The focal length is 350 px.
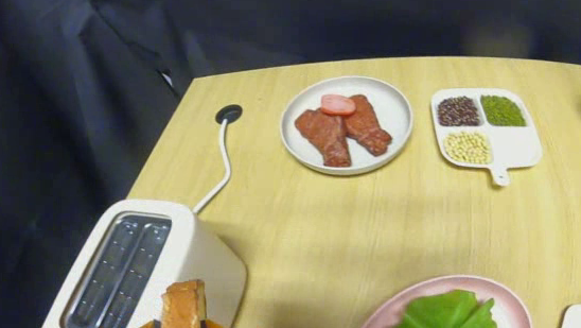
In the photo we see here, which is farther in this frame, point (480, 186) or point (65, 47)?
point (65, 47)

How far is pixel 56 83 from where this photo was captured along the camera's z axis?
761mm

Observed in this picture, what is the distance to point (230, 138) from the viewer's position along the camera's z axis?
60.8 cm

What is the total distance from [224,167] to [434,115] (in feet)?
1.141

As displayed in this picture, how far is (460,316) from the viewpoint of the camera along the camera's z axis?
294 mm

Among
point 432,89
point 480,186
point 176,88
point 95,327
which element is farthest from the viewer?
point 176,88

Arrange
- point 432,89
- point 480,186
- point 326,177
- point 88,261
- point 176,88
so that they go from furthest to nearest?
1. point 176,88
2. point 432,89
3. point 326,177
4. point 480,186
5. point 88,261

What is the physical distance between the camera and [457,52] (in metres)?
0.640

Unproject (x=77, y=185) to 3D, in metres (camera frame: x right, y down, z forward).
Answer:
(-0.588, 0.064, 0.839)

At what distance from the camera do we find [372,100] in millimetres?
564

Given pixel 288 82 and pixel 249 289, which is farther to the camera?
pixel 288 82

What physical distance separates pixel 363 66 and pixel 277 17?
25.7 cm

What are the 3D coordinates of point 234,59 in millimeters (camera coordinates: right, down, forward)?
(-143, -340, 944)

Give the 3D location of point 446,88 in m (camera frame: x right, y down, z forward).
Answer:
(0.279, -0.146, 0.549)

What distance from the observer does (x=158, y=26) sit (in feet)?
2.875

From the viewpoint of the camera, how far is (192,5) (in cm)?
79.5

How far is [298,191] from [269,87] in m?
0.299

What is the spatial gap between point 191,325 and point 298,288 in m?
0.292

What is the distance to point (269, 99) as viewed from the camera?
25.88 inches

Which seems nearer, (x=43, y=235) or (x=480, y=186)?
(x=480, y=186)

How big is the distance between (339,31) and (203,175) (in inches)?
18.82

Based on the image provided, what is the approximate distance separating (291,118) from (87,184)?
0.673 metres

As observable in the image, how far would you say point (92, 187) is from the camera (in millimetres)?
898
